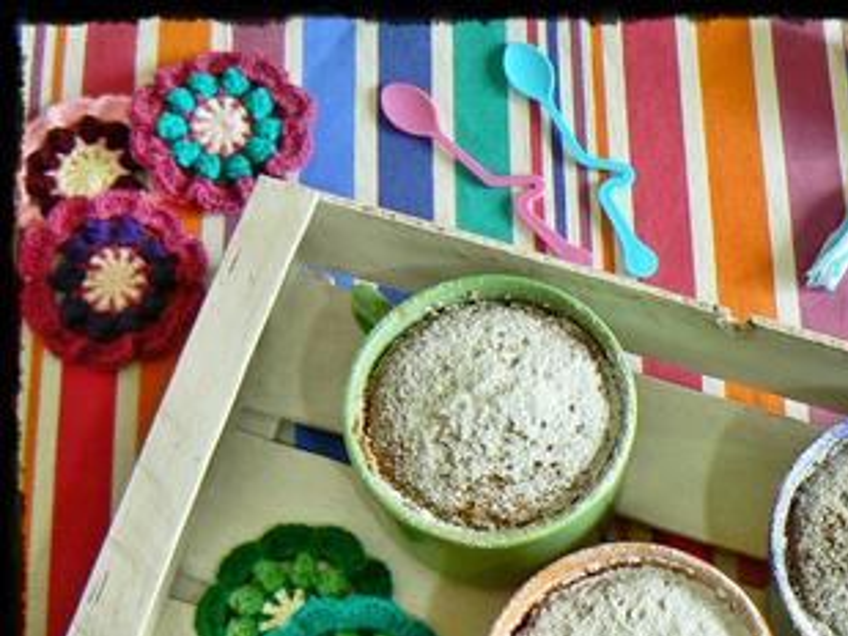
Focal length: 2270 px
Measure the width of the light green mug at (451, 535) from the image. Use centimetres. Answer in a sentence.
I'd put it at 8.8 centimeters.
